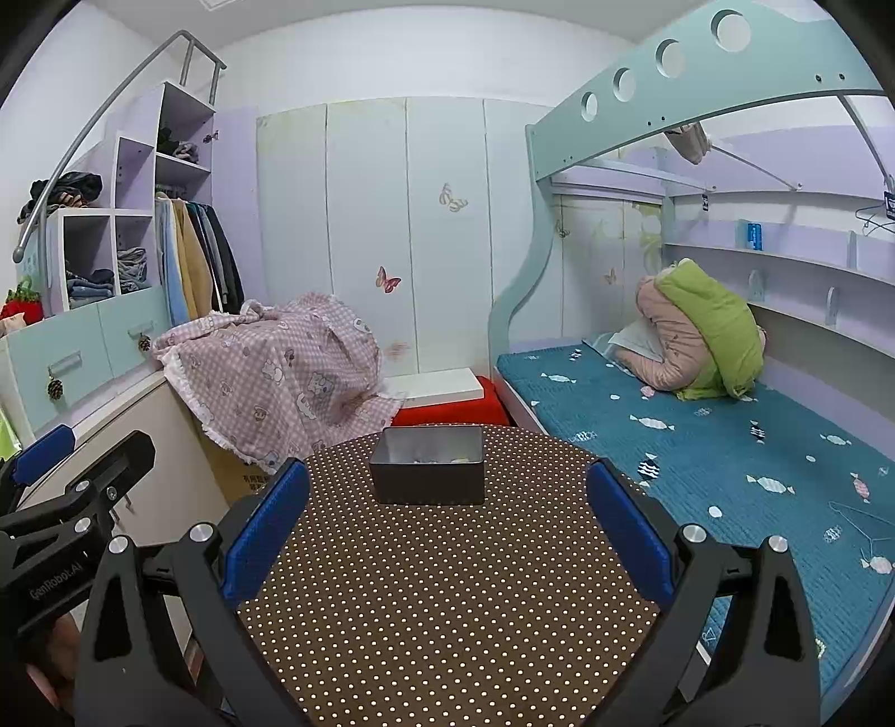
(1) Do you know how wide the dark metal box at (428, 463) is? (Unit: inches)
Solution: Roughly 5.5 inches.
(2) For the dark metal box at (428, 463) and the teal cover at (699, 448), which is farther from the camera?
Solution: The teal cover is further away.
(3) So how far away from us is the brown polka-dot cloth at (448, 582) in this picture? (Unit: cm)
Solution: It's about 30.0 centimetres away.
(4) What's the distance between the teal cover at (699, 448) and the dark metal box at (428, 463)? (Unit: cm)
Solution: Around 93.8 centimetres.
